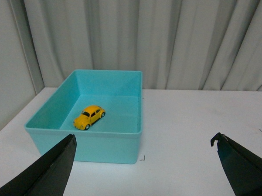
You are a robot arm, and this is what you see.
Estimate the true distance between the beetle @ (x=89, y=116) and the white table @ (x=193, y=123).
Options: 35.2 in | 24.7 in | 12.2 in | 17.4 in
12.2 in
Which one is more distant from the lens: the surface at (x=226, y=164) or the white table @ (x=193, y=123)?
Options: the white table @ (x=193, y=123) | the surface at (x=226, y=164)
the white table @ (x=193, y=123)
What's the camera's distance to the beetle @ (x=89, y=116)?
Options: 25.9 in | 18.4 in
18.4 in
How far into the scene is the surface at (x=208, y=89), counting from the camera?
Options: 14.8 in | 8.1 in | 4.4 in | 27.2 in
27.2 in
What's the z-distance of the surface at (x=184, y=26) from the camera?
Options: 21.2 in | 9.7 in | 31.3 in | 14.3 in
21.2 in
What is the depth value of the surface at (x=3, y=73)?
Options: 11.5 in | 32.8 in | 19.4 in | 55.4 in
19.4 in
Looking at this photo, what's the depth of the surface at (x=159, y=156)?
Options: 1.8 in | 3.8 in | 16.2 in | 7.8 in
16.2 in
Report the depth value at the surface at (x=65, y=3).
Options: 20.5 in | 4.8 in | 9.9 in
20.5 in
